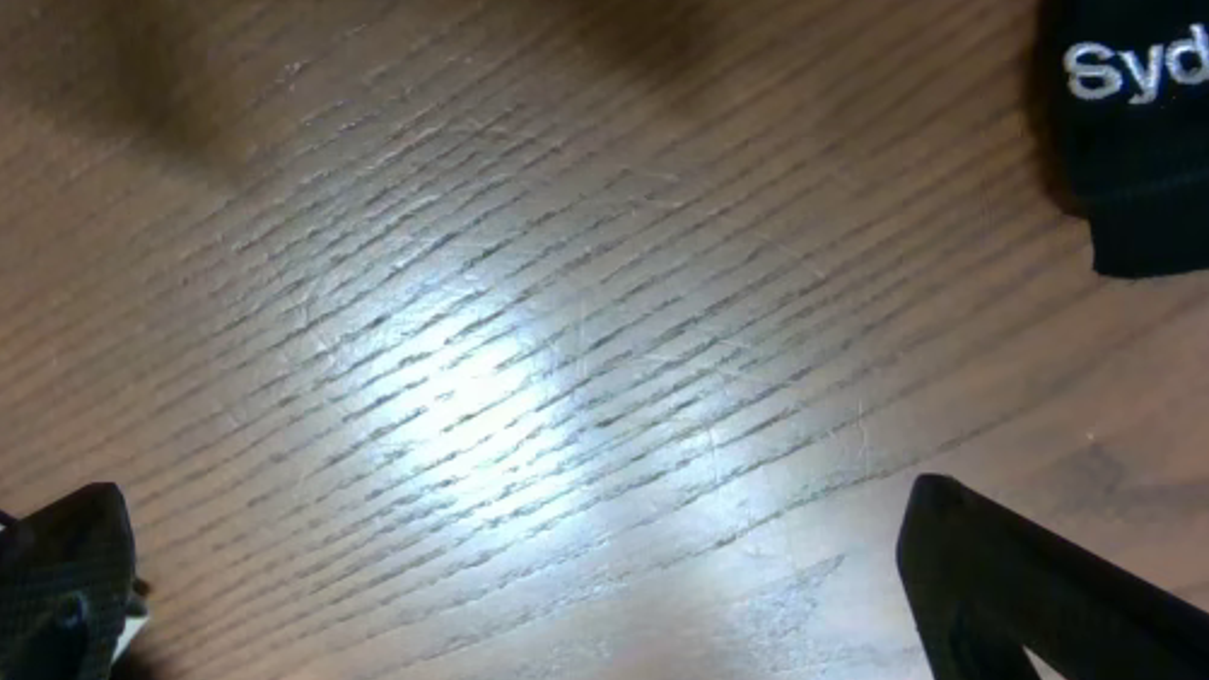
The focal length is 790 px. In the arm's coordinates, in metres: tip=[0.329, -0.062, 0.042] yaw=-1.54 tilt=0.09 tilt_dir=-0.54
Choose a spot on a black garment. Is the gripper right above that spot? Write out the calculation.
Black garment: pixel (1169, 22)
Spot straight below the gripper: (495, 349)
Error right in the picture ≈ 0.102 m
Error up in the picture ≈ 0.059 m
Picture right, in the arm's axes = (cos(yaw), sin(yaw)) = (cos(-1.54), sin(-1.54)) = (0.031, -1.000)
Picture up, in the arm's axes = (-sin(yaw), cos(yaw)) = (1.000, 0.031)
Move = error right × picture right + error up × picture up = 0.102 × (0.031, -1.000) + 0.059 × (1.000, 0.031) = (0.062, -0.100) m
Target = tip + move = (0.329, -0.062) + (0.062, -0.100) = (0.391, -0.162) m
Length of the move = √(0.062² + (-0.100)²) = 0.118 m
Lined up (within 0.02 m)? 0.118 ≥ 0.02, so no
